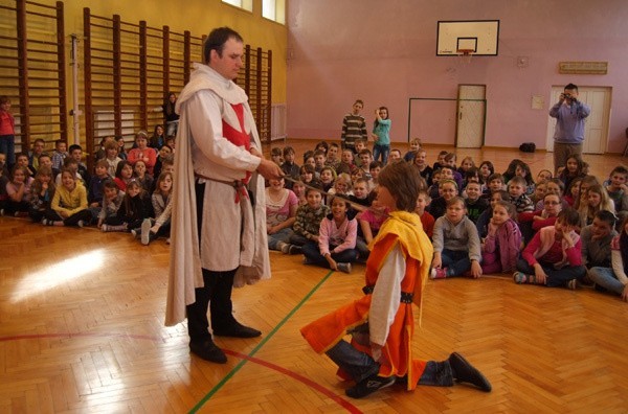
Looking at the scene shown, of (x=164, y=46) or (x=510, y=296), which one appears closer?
(x=510, y=296)

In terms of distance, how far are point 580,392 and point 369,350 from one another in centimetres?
114

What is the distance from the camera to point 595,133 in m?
16.3

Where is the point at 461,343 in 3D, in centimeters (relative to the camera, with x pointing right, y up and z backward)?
(91, -85, -364)

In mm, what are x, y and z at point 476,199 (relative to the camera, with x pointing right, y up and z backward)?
(1688, 81, -6102)

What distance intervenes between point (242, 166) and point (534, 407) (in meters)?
1.89

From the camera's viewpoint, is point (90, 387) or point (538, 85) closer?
point (90, 387)

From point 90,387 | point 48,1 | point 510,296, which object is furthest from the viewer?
point 48,1

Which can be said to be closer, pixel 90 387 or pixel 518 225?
pixel 90 387

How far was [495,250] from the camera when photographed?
5348 millimetres

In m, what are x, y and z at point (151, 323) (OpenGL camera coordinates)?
(-1.06, -0.76, -3.83)

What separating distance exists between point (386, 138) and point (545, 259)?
21.2 ft

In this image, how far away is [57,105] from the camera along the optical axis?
31.1 feet

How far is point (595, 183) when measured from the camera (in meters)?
5.58

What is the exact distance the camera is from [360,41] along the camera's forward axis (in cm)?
1794

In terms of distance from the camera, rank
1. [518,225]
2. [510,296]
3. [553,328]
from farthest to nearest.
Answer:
1. [518,225]
2. [510,296]
3. [553,328]

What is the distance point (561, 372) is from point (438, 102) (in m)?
14.8

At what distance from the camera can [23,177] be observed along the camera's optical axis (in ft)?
24.4

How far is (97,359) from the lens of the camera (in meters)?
3.29

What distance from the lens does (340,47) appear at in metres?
18.2

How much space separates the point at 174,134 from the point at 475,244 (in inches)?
289

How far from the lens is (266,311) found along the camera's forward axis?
4.12 meters

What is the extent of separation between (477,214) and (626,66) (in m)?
12.4
